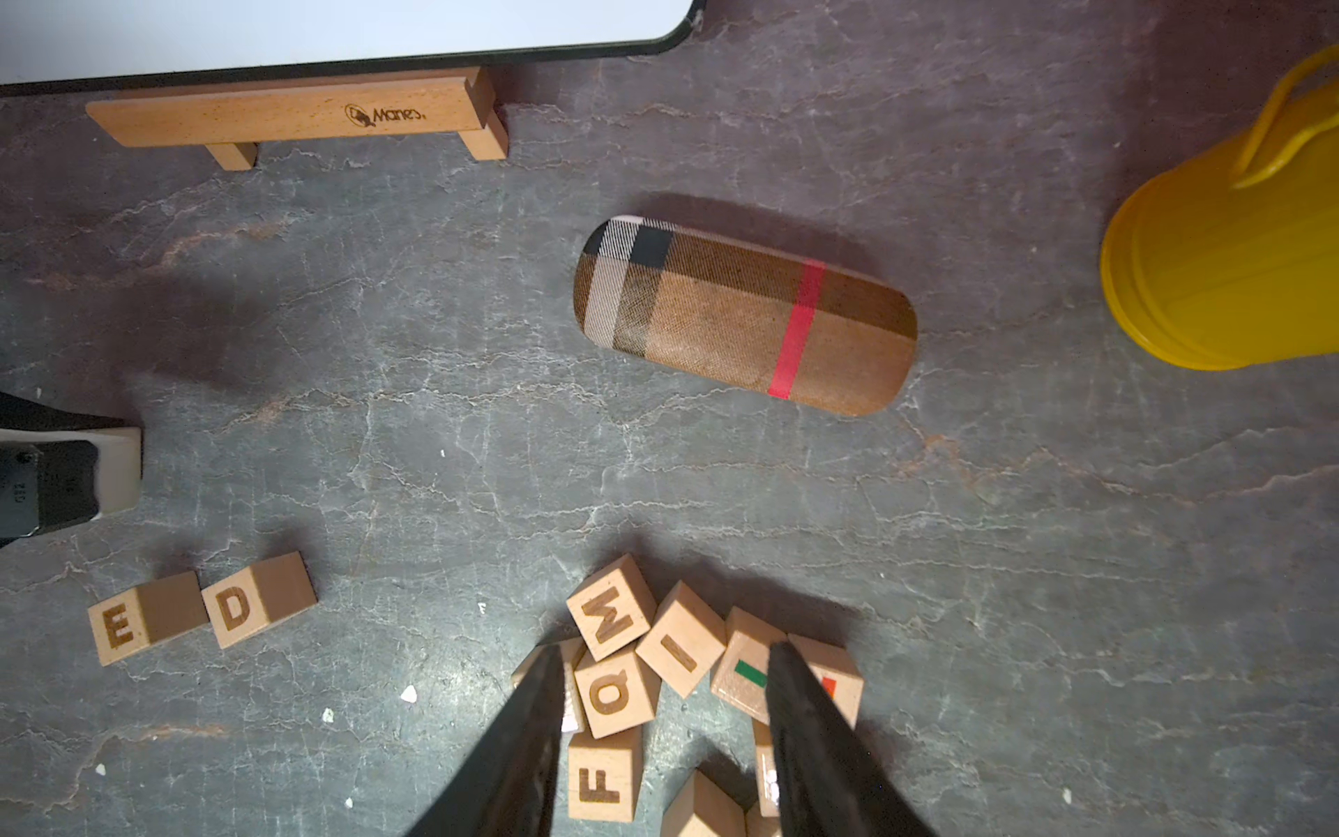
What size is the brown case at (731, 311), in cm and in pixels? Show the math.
Actual span: about 15.8 cm
Edge pixels: (577, 270), (911, 359)
Span in pixels = sqrt((911 - 577)^2 + (359 - 270)^2) = 346 px
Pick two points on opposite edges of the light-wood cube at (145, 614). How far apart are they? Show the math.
Actual span: about 3.0 cm
Edge pixels: (134, 587), (158, 642)
Span in pixels = sqrt((158 - 134)^2 + (642 - 587)^2) = 60 px
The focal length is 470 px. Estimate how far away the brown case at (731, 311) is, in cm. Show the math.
Depth = focal length * actual span / span in pixels = 470 * 15.8 / 346 = 21.5 cm
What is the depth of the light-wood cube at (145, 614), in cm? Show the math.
Depth = focal length * actual span / span in pixels = 470 * 3.0 / 60 = 23.5 cm
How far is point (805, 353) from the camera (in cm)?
20.9
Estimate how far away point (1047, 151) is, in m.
0.236
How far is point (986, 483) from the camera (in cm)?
23.1
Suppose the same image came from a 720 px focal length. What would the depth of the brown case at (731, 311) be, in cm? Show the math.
Depth = focal length * actual span / span in pixels = 720 * 15.8 / 346 = 32.9 cm
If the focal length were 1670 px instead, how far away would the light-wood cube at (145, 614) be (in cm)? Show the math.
Depth = focal length * actual span / span in pixels = 1670 * 3.0 / 60 = 83.5 cm
